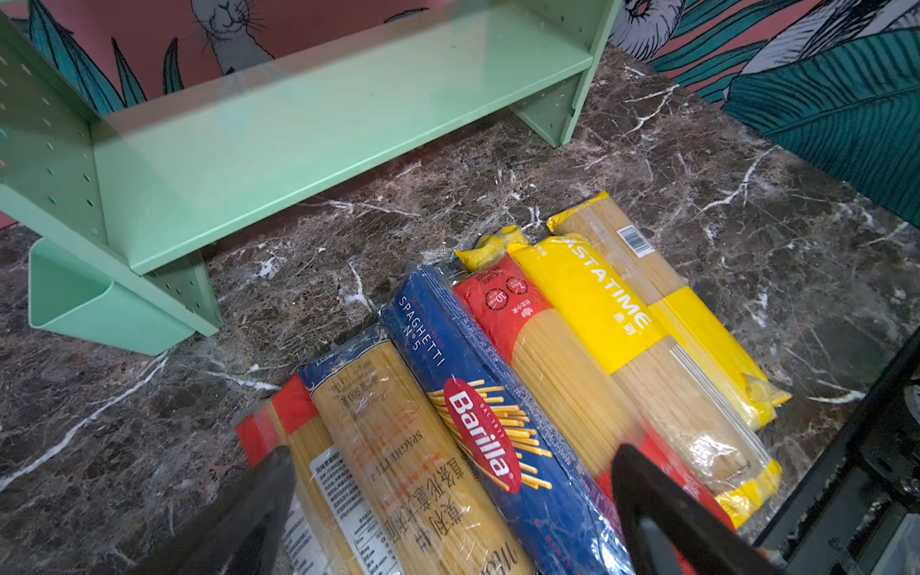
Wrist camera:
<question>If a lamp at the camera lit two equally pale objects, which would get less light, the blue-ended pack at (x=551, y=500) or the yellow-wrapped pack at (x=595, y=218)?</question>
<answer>the yellow-wrapped pack</answer>
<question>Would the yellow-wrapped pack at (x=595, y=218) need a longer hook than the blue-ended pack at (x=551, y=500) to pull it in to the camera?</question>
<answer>yes</answer>
